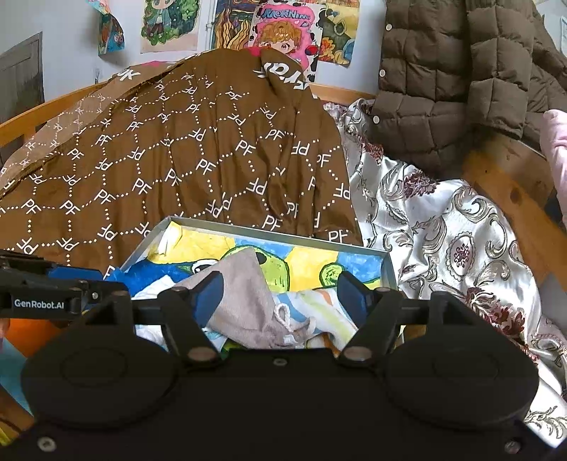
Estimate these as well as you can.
[request] Between the silvery floral fabric @ column 443, row 231 and the quilted olive jacket @ column 460, row 70, which is nearer the lens?
a) the quilted olive jacket
b) the silvery floral fabric
[reply] b)
[request] If you measured straight from the quilted olive jacket @ column 460, row 70 to the spot at pixel column 109, row 165 with a ruler, what would you get?
a) 124.7 cm
b) 206.0 cm
c) 75.5 cm
d) 45.7 cm
[reply] c)
[request] What's the camera depth reading for the grey drawstring pouch @ column 248, row 301?
a) 49.6 cm
b) 25.9 cm
[reply] b)
[request] Estimate the distance that separates the silvery floral fabric @ column 443, row 231 and the grey drawstring pouch @ column 248, row 301.
a) 19.3 cm
b) 12.1 cm
c) 49.7 cm
d) 31.0 cm
[reply] d)
[request] What is the Euclidean distance between the spot at pixel column 274, row 163 and the spot at pixel column 437, row 171?
a) 37.8 cm
b) 10.9 cm
c) 20.3 cm
[reply] a)
[request] How far off is the spot at pixel column 228, row 32 from the spot at pixel column 119, row 40?
a) 82.7 cm
b) 44.1 cm
[reply] b)
[request] Find the distance between the spot at pixel column 274, row 163 and the camera.
a) 43.9 cm
b) 28.6 cm
[reply] a)
[request] Tell me which of the spot at pixel column 483, row 248 and the spot at pixel column 119, row 40 is more distant from the lens.
a) the spot at pixel column 483, row 248
b) the spot at pixel column 119, row 40
[reply] b)
